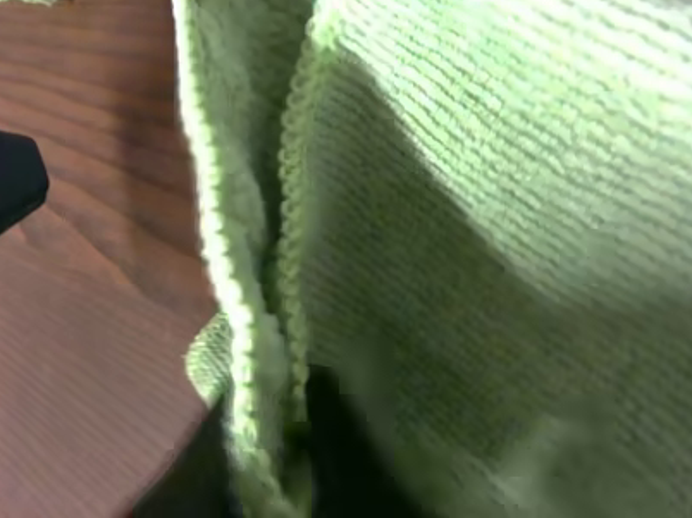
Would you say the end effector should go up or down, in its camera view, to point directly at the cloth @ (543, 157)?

up

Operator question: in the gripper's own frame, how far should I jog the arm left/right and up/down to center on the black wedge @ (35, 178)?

left by 5.9 centimeters / up by 2.2 centimeters

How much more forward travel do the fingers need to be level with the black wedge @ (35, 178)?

5.2 centimeters

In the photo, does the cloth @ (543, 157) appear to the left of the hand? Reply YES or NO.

NO

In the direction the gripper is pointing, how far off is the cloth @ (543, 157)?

3.7 centimeters

